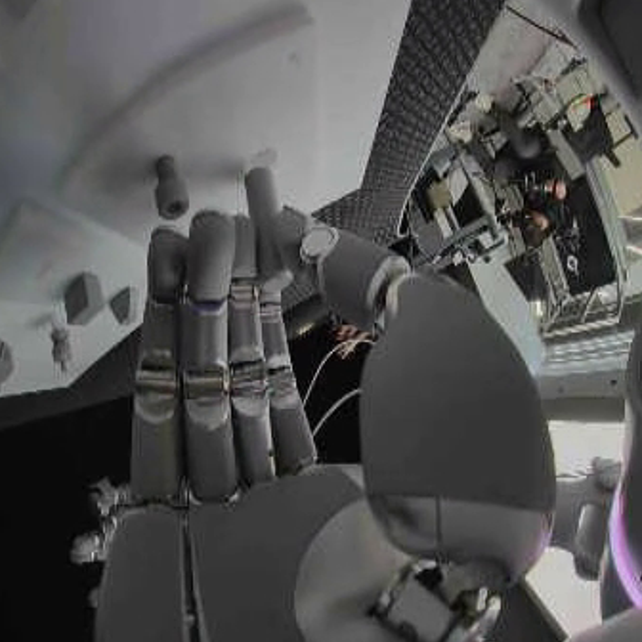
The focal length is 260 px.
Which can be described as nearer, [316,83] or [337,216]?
[316,83]

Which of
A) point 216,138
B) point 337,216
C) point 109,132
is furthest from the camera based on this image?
point 337,216

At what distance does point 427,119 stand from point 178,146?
0.195 m

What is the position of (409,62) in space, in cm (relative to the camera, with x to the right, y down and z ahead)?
(5.2, -12.1, 11.6)

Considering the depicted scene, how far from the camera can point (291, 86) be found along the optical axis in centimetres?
9.9

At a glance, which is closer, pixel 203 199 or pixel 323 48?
pixel 323 48

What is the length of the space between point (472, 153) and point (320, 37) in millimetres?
2668

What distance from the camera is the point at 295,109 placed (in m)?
0.113

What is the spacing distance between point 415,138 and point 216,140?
0.597ft

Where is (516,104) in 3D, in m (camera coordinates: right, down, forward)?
(1.873, -1.661, 1.694)

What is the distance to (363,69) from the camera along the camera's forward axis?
110 mm

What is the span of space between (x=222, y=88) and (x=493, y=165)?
2.631 metres

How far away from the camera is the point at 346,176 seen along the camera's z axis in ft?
0.682

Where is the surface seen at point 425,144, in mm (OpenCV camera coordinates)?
(106, -144, 226)

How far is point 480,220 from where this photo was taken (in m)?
1.072

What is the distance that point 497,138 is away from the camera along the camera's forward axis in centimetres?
194.8

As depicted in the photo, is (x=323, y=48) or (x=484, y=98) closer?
(x=323, y=48)

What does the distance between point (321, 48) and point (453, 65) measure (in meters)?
0.111

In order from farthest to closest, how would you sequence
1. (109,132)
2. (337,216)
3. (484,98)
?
(484,98) → (337,216) → (109,132)

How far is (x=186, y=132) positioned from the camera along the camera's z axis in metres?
0.089

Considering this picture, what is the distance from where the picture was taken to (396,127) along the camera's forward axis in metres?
0.175

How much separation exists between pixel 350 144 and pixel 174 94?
0.127 meters

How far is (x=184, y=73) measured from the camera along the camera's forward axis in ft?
0.220
